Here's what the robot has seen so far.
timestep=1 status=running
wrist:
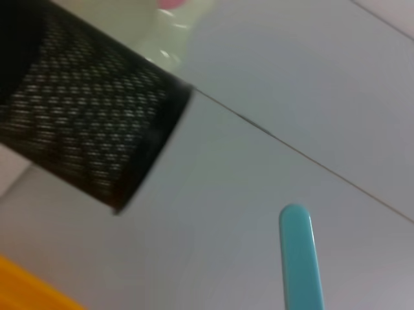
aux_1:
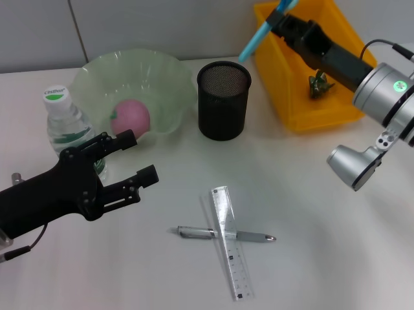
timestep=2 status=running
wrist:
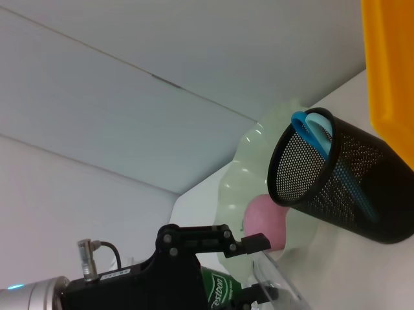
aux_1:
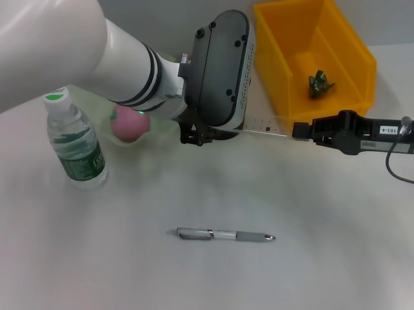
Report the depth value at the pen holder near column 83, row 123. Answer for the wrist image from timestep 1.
About 19 cm.

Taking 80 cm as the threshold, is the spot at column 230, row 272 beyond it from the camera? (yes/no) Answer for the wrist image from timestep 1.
No.

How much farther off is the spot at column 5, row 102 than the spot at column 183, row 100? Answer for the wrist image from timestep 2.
About 11 cm.

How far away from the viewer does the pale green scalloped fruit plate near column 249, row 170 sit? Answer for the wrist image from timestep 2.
About 54 cm.

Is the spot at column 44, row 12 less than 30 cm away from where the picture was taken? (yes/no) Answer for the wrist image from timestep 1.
Yes.

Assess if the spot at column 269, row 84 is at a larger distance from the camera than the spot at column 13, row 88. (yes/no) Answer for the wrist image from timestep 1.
Yes.

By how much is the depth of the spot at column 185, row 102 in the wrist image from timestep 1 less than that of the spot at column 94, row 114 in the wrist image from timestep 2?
50 cm.

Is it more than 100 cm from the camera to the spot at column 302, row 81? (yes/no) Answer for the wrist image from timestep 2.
No.

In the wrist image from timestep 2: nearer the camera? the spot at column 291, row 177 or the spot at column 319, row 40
The spot at column 291, row 177.

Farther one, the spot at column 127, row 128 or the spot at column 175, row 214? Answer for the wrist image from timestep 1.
The spot at column 175, row 214.

